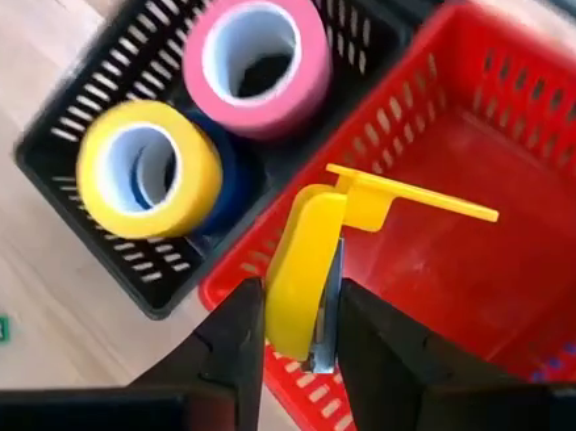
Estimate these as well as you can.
Reading the image from right to left, which do you come to first, the blue roll located at <236, 188> or the yellow tape roll located at <140, 129>? Answer: the blue roll
Which has fewer pixel columns between it and the image's left edge: the yellow tape roll located at <140, 129> or the blue roll located at <236, 188>? Answer: the yellow tape roll
